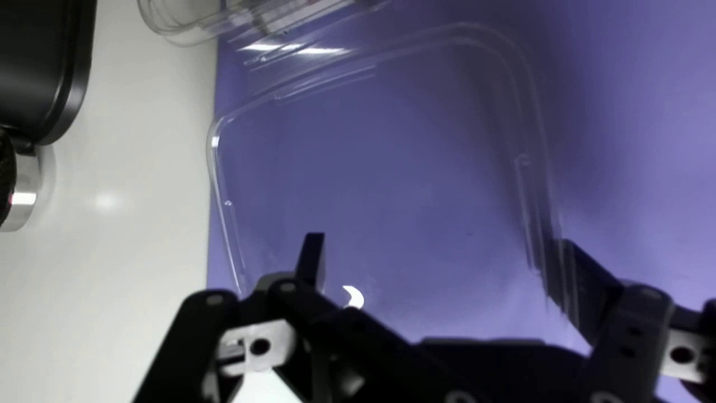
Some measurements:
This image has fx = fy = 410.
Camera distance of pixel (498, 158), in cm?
18.2
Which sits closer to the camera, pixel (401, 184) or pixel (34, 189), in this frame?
pixel (401, 184)
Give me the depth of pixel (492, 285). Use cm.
18.3
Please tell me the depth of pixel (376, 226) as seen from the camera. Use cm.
21.1
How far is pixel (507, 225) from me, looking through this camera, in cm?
18.0
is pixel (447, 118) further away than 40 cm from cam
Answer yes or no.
No.
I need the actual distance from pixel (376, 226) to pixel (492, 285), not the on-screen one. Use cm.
6.3
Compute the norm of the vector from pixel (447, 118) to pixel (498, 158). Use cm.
3.0
